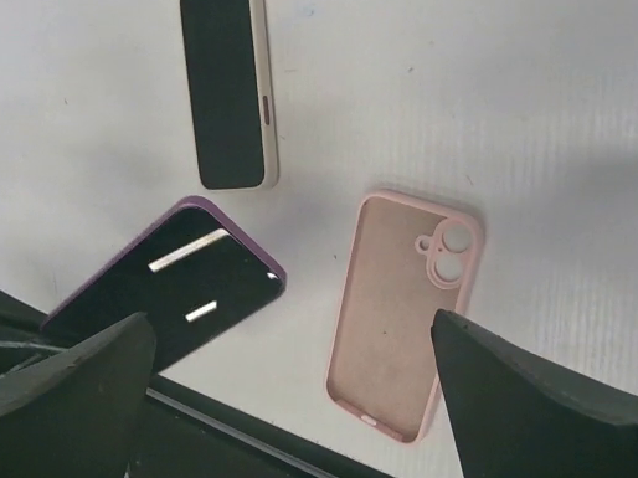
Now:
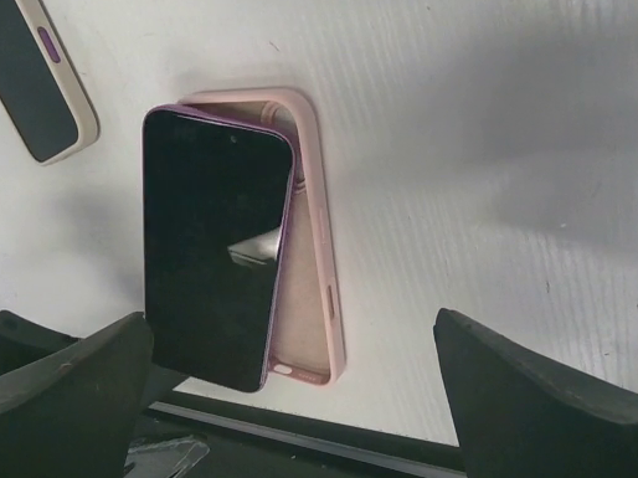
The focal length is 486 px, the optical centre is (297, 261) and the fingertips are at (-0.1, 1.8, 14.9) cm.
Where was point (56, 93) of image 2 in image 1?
[257, 144]
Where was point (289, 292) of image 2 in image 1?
[399, 359]
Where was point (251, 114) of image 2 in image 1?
[428, 220]
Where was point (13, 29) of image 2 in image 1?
[235, 87]
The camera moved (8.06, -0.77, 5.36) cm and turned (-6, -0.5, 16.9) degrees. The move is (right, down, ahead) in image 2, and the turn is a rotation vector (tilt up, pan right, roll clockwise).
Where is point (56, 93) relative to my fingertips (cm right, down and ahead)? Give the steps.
Match in image 1: (257, 144)
Lens distortion: small
With the camera's turn undone = (257, 144) rotated by (6, 0.5, -16.9) degrees = (219, 106)
Parallax in x = 219 - 56 = 163 px
Pixels from centre = 219 - 297 = -78 px
Depth = (focal length * move right - pixels from centre * move ahead) / parallax = (486 * 8.06 - (-78) * 5.36) / 163 = (3917.16 - (-418.08)) / 163 = 4335.24 / 163 = 26.6 cm
Right of the camera: about -13.4 cm
Down from the camera: about -9.3 cm
Offset = (right, down, depth) - fingertips = (-13.4, -9.3, 26.6) - (-0.1, 1.8, 14.9) = (-13.3, -11.1, 11.7) cm
Between the fingers? no
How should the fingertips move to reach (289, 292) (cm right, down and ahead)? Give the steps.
Match in image 1: (399, 359)
Lens distortion: small
With the camera's turn undone = (399, 359) rotated by (6, 0.5, -16.9) degrees = (419, 274)
Parallax in x = 419 - 289 = 130 px
Pixels from centre = 419 - 297 = 122 px
Depth = (focal length * move right - pixels from centre * move ahead) / parallax = (486 * 8.06 - 122 * 5.36) / 130 = (3917.16 - 653.92) / 130 = 3263.24 / 130 = 25.1 cm
Right of the camera = (x - centre x) * depth / focal length = (289 - 297) * 25.1 / 486 = -0.4 cm
Down from the camera = (y - centre y) * depth / focal length = (292 - 261) * 25.1 / 486 = 1.6 cm
Offset = (right, down, depth) - fingertips = (-0.4, 1.6, 25.1) - (-0.1, 1.8, 14.9) = (-0.3, -0.2, 10.2) cm
Between the fingers? no
